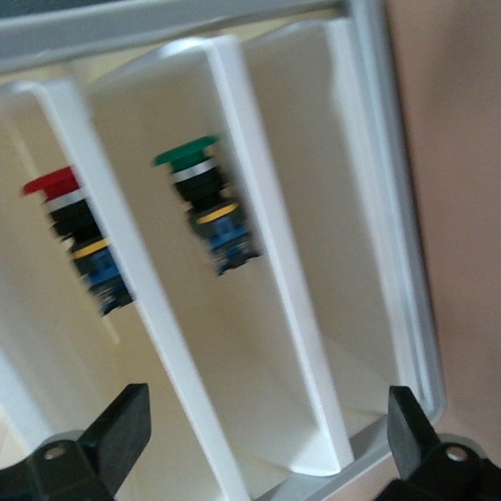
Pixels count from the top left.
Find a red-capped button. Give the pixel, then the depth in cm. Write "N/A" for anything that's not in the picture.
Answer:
x=63, y=224, 20.8 cm
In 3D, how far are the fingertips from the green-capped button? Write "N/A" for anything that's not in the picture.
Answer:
12.7 cm
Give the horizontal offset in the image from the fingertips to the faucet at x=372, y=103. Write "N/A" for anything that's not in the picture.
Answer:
N/A
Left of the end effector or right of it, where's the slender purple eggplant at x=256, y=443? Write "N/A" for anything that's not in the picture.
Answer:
N/A
